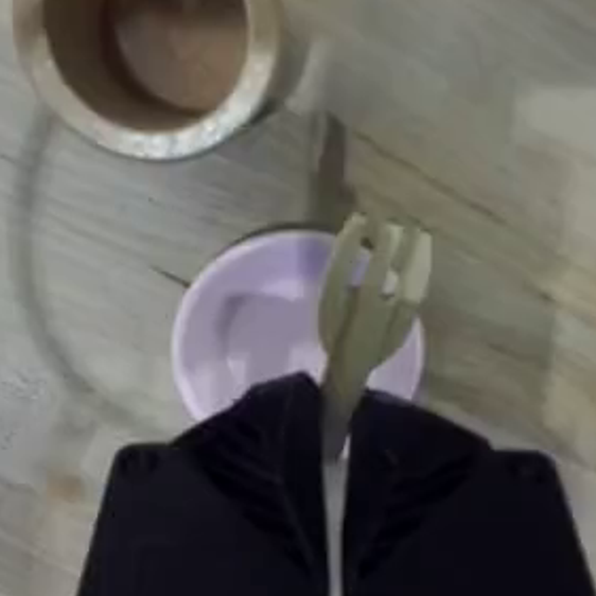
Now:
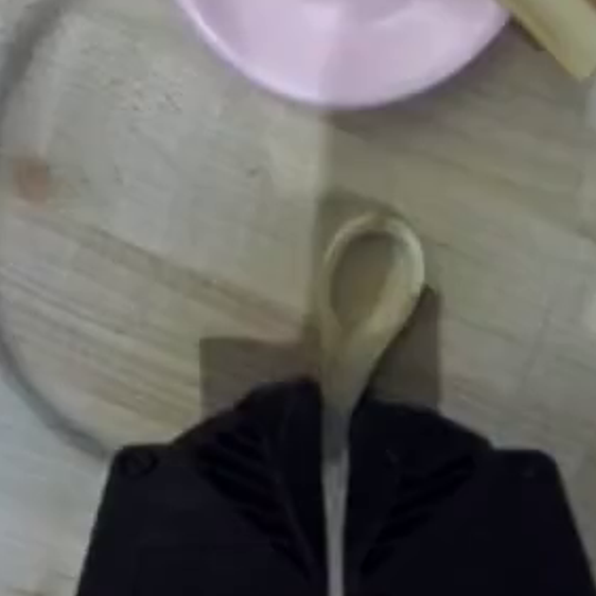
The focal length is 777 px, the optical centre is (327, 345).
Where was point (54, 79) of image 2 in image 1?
[96, 431]
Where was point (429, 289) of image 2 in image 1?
hidden
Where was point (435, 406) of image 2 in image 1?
out of view
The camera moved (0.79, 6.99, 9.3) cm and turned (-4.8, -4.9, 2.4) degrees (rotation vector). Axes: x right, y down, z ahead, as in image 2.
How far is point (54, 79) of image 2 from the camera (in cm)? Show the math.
In image 1: (96, 431)
Lens distortion: small
With the camera's turn undone = (96, 431) rotated by (4.8, 4.9, -2.4) degrees = (170, 372)
Disparity in y = 372 - 79 = 293 px
Pixels from centre = 372 - 345 = 27 px
Depth = (focal length × move down - pixels from centre × move ahead) / disparity = (777 × 6.99 - 27 × 9.3) / 293 = (5431.23 - 251.1) / 293 = 5180.13 / 293 = 17.7 cm
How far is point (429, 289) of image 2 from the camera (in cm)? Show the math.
In image 1: hidden, so can't triangulate
Depth ≈ 19.6 cm
